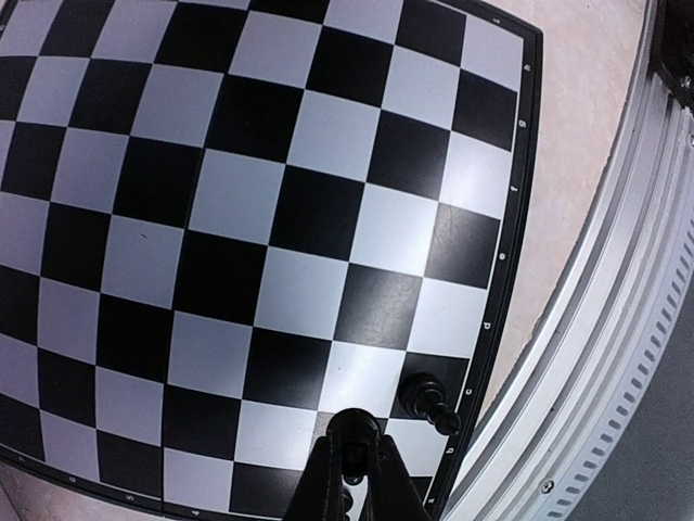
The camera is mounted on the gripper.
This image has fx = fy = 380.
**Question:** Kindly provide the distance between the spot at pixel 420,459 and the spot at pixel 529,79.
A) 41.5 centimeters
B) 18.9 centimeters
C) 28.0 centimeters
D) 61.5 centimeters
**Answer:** B

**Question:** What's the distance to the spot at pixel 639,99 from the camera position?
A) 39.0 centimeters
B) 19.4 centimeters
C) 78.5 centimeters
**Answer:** B

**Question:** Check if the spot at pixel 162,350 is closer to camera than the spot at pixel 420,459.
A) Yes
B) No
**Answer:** A

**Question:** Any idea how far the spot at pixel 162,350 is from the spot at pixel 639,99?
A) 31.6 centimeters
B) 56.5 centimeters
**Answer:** A

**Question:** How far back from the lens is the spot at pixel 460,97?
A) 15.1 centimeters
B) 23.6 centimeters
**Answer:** A

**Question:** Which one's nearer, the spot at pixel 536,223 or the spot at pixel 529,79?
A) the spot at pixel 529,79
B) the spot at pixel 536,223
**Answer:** A

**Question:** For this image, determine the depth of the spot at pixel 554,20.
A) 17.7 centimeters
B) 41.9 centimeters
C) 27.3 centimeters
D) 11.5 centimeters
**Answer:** A

